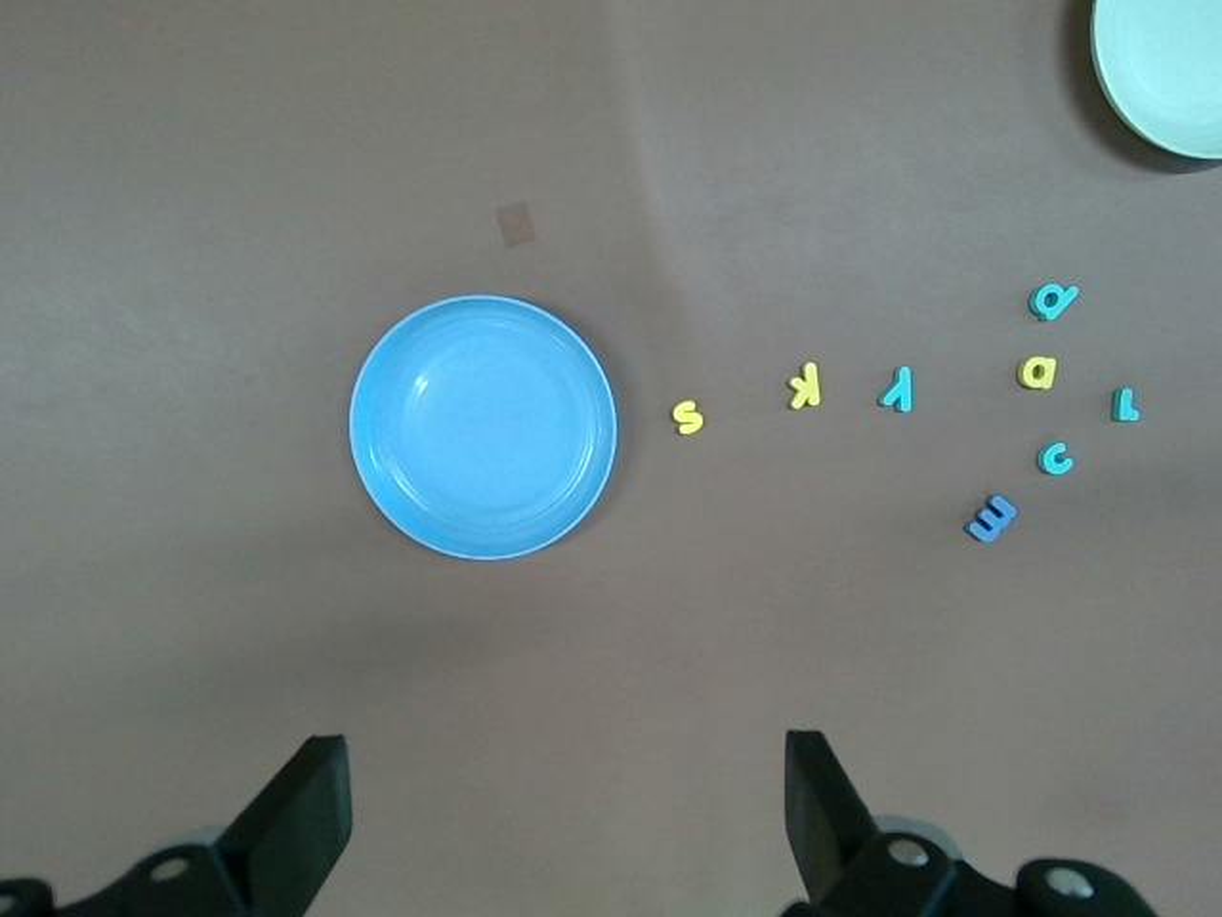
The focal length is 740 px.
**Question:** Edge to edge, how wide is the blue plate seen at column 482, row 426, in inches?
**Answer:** roughly 7.8 inches

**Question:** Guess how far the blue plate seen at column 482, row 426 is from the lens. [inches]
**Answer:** About 22.4 inches from the camera.

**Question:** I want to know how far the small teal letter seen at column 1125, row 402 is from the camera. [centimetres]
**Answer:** 58.2 centimetres, roughly.

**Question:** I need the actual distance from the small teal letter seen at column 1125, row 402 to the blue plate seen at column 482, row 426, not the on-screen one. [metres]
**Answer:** Straight line: 0.508 metres.

